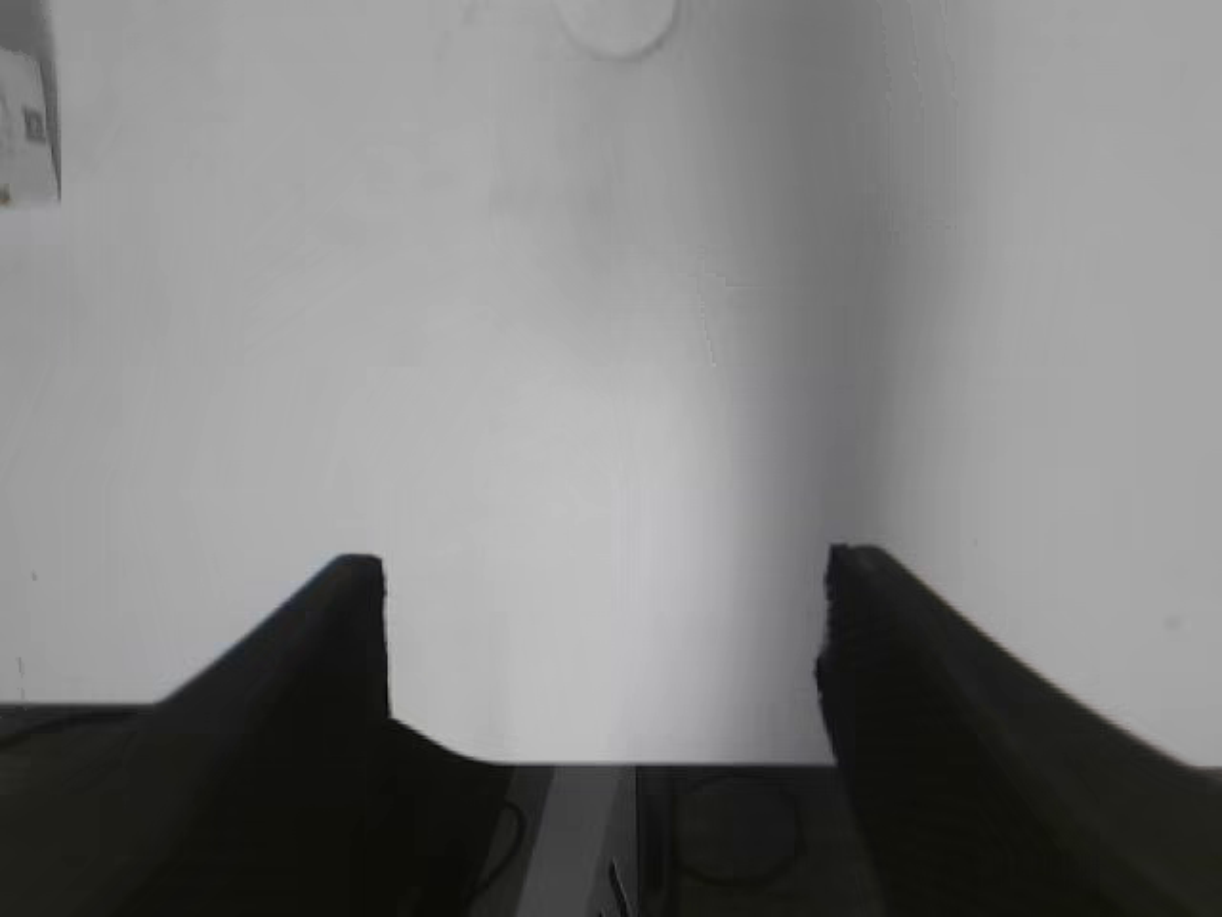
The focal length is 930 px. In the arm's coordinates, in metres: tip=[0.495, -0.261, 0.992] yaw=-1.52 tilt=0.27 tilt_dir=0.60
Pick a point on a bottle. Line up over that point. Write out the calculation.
Bottle: pixel (29, 125)
Spot straight below the gripper: (682, 377)
Gap right in the picture ≈ -0.229 m
Gap up in the picture ≈ 0.088 m
Picture right, in the arm's axes = (cos(yaw), sin(yaw)) = (cos(-1.52), sin(-1.52)) = (0.051, -0.999)
Picture up, in the arm's axes = (-sin(yaw), cos(yaw)) = (0.999, 0.051)
Move = gap right × picture right + gap up × picture up = -0.229 × (0.051, -0.999) + 0.088 × (0.999, 0.051) = (0.076, 0.233) m
New position = tip + move = (0.495, -0.261) + (0.076, 0.233) = (0.571, -0.028) m
Distance to move = √(0.076² + 0.233²) = 0.245 m
Lined up to begin with (within 0.02 m)? 0.245 ≥ 0.02, so no
